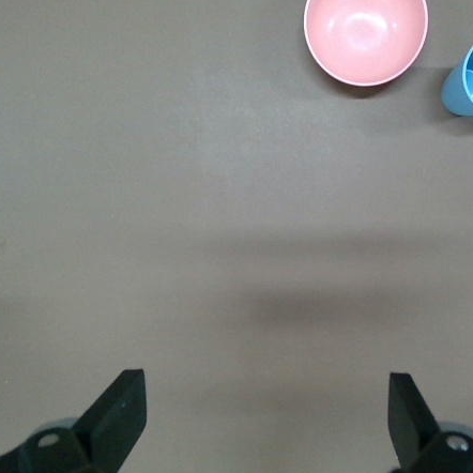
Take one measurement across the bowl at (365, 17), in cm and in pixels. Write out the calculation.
Actual size ≈ 13.3 cm
Opposite edges: (304, 29), (426, 29)
Apparent size = 426 - 304 = 122 px
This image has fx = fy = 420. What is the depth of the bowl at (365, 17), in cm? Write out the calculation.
Depth = focal length * actual size / apparent size = 420 * 13.3 / 122 = 45.8 cm
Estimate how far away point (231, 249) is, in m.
0.541
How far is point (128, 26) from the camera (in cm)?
50.0
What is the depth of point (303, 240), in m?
0.538
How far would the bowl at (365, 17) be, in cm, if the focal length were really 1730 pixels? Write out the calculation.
Depth = focal length * actual size / apparent size = 1730 * 13.3 / 122 = 188.6 cm
